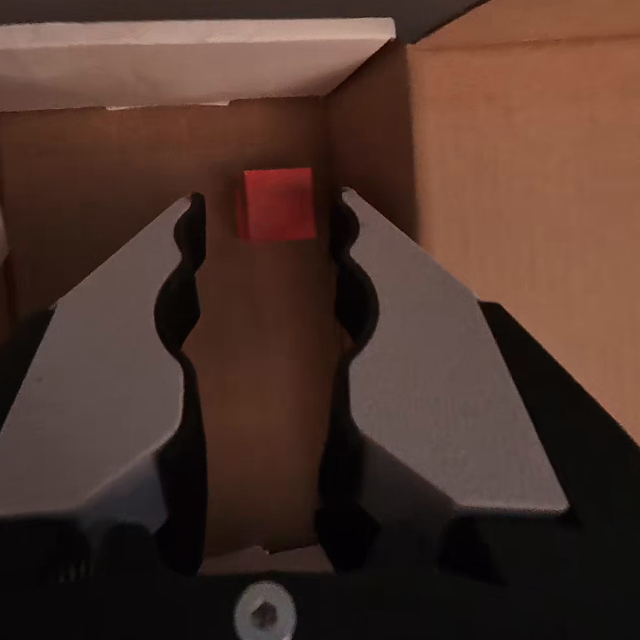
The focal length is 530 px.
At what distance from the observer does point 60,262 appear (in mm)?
153

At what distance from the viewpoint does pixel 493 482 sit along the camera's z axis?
0.235 feet

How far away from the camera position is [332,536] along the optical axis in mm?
188

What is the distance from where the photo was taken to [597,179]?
0.128 m

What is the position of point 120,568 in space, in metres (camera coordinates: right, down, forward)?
(-0.022, 0.026, 0.060)

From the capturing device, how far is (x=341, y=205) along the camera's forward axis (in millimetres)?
123

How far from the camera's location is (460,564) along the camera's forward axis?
70 millimetres

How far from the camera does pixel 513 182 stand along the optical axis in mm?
127

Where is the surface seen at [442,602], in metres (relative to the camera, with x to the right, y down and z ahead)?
(0.011, 0.026, 0.057)

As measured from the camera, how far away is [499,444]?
0.076 meters

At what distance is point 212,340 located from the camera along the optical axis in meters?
0.172
